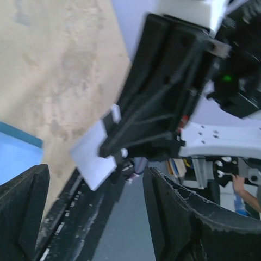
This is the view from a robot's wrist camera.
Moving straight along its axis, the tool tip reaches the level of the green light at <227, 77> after 15.6 centimeters.
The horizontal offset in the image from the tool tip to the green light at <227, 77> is 15.3 centimeters right.
